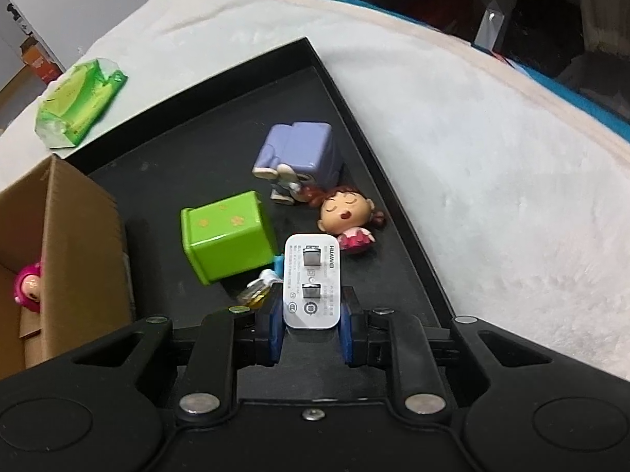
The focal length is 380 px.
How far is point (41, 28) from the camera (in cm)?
110.3
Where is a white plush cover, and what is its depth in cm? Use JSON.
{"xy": [549, 229], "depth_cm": 20.3}
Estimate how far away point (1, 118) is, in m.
1.731
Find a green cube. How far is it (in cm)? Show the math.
Location: (226, 236)
Endpoints: (215, 202), (239, 272)
Size in the image = √((239 - 215)² + (272 - 202)²) = 74 px
Actual size ≈ 4.4 cm
Distance = focal length × actual size / size in the image = 380 × 4.4 / 74 = 22.6 cm
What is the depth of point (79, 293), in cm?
19.4
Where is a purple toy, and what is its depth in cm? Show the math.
Location: (298, 155)
Endpoints: (254, 175), (336, 147)
Size in the image = √((336 - 254)² + (175 - 147)²) = 87 px
Actual size ≈ 5.5 cm
Distance = focal length × actual size / size in the image = 380 × 5.5 / 87 = 24.0 cm
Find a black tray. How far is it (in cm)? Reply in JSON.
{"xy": [189, 152], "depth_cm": 32.4}
